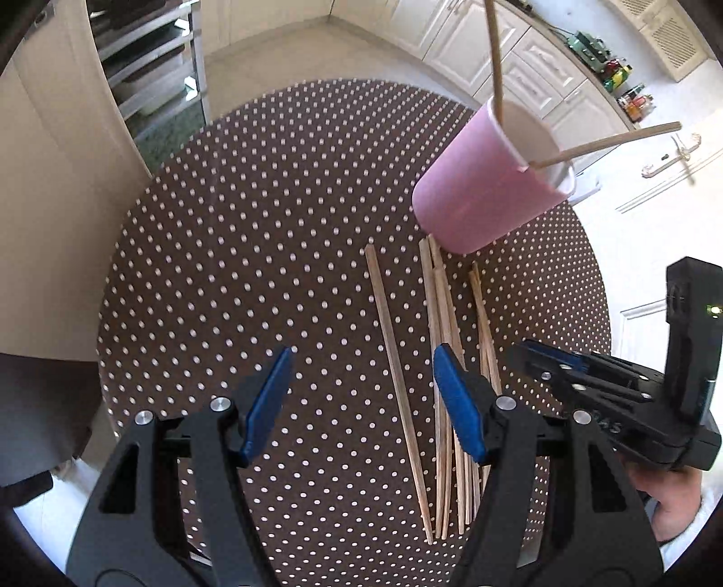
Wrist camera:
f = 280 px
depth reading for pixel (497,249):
241 mm
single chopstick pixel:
(391,352)
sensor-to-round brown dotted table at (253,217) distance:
184 mm
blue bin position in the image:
not in frame
